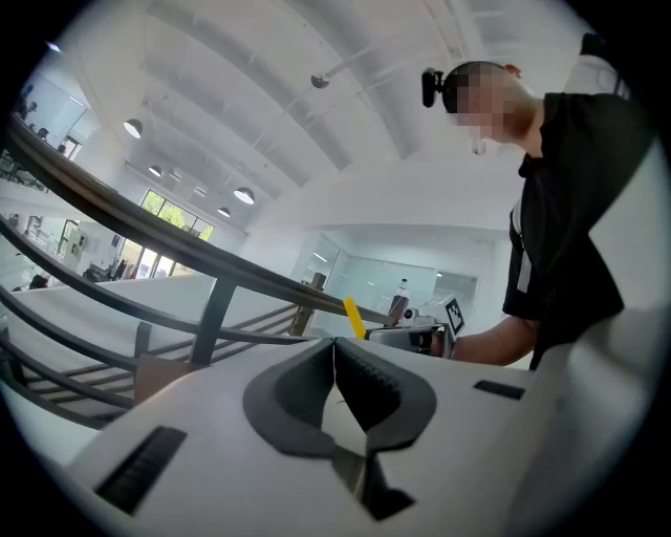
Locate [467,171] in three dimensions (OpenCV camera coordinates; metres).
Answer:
(1.859, -1.324, 1.657)

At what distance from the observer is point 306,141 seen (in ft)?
9.420

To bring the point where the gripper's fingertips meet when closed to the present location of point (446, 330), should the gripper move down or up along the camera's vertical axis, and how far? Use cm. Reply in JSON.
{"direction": "down", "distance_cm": 4.4}

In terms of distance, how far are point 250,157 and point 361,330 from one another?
5026mm

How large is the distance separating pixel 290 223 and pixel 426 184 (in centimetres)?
314.2

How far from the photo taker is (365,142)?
2566 mm

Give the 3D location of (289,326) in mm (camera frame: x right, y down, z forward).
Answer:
(-756, 1027, 2476)

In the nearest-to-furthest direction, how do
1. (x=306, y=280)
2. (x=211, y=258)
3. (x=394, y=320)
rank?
(x=211, y=258) → (x=394, y=320) → (x=306, y=280)

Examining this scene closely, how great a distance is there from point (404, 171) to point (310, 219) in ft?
7.001

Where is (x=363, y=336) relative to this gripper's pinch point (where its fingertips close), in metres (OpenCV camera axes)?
(0.028, 0.040, 0.085)

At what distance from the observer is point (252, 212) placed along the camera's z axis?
18.121 ft

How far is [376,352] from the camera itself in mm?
82

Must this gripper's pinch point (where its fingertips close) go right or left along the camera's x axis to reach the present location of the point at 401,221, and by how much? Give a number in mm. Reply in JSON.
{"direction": "right", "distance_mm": 920}

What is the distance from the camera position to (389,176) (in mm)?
2500

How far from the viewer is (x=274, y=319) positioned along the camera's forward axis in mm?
2270

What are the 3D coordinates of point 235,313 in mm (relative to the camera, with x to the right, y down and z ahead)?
(-1394, 672, 1945)

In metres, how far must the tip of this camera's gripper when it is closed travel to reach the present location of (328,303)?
0.623

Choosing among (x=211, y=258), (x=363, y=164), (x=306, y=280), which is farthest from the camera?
(x=306, y=280)

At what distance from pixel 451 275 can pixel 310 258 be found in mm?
3435

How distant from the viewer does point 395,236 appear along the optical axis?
13.556 ft

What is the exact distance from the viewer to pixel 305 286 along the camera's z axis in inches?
24.28

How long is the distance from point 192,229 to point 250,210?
7.568 ft

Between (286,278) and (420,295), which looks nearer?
(286,278)

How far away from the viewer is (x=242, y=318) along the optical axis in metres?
2.013

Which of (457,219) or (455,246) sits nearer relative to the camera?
(457,219)

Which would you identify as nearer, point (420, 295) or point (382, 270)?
point (420, 295)

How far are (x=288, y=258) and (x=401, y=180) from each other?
9.303ft
